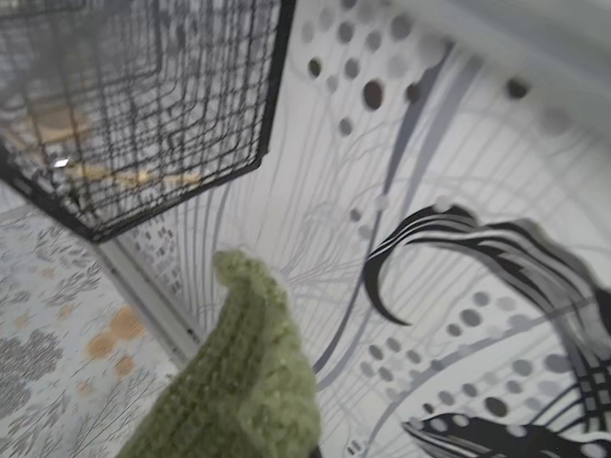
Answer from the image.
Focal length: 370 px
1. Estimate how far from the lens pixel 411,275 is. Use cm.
25.7 cm.
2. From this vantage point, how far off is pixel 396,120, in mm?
220 mm from the camera.
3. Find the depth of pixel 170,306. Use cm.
About 54.3 cm from the camera.
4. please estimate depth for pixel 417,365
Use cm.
I'd estimate 28.6 cm.
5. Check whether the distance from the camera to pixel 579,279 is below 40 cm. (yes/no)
yes
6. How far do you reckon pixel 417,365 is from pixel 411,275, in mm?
approx 76 mm
